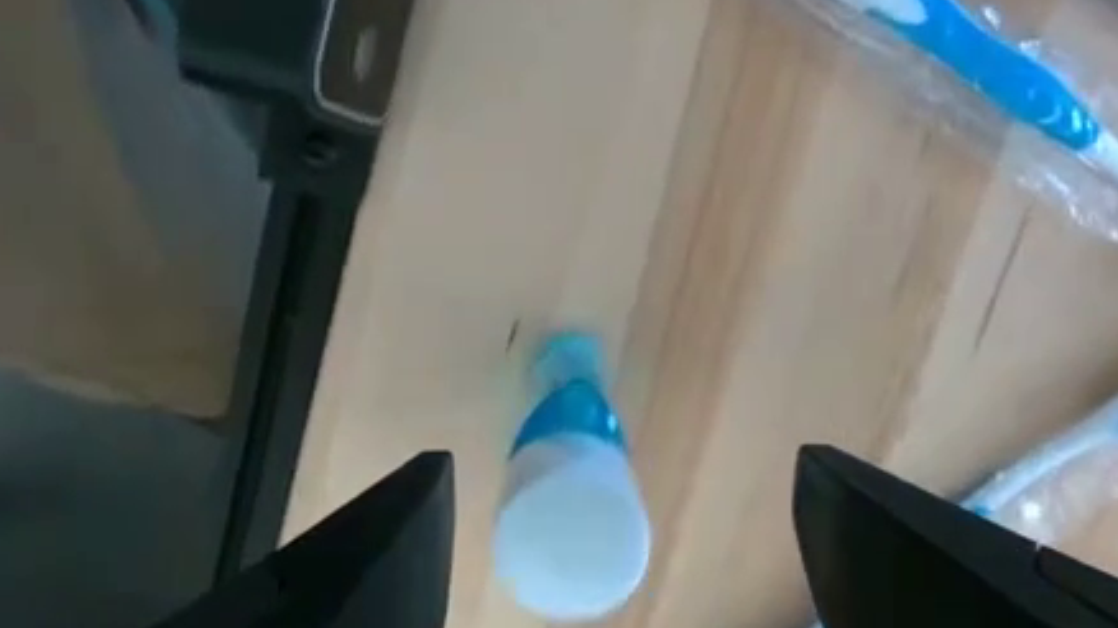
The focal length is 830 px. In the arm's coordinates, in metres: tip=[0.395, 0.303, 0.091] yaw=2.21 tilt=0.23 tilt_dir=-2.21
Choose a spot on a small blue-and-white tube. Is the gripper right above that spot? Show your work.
Small blue-and-white tube: pixel (567, 504)
Spot straight below the gripper: (642, 484)
Gap right in the picture ≈ -0.010 m
Gap up in the picture ≈ -0.003 m
Picture right, in the arm's axes = (cos(yaw), sin(yaw)) = (cos(2.21), sin(2.21)) = (-0.597, 0.803)
Picture up, in the arm's axes = (-sin(yaw), cos(yaw)) = (-0.803, -0.597)
Move = gap right * picture right + gap up * picture up = -0.010 * (-0.597, 0.803) + (-0.003) * (-0.803, -0.597) = (0.008, -0.006) m
Target = tip + move = (0.395, 0.303) + (0.008, -0.006) = (0.403, 0.297) m
Distance to move = sqrt(0.008^2 + (-0.006)^2) = 0.010 m
Lined up (within 0.02 m)? 0.010 < 0.02, so yes
